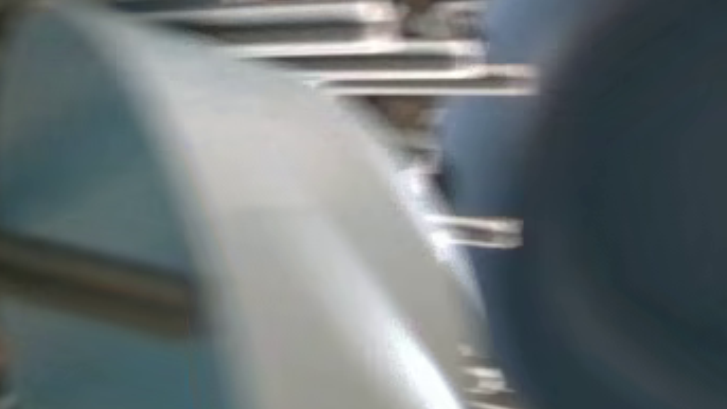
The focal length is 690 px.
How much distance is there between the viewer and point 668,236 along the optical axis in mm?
243

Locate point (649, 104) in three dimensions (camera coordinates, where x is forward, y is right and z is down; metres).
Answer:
(0.247, 0.098, -0.034)

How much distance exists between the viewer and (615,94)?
9.92 inches

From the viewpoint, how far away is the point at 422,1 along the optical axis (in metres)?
0.284

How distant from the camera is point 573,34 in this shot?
254 millimetres

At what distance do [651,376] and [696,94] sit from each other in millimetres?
96

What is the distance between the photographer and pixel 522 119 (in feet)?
0.857

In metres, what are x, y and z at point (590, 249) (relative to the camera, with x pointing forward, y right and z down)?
(0.257, 0.082, 0.017)

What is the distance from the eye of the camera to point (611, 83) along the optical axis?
0.253 m

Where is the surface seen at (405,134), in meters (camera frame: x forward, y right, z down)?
(0.290, 0.017, -0.028)

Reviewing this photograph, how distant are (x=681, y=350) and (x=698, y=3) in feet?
0.376

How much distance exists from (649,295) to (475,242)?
0.204 feet

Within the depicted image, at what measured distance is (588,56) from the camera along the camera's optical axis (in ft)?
0.834

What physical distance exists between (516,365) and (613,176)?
0.249 ft

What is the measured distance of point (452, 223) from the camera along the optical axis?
0.261 meters

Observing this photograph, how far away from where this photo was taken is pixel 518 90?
257 millimetres

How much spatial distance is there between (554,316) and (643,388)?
3.8 cm

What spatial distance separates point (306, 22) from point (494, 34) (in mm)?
117
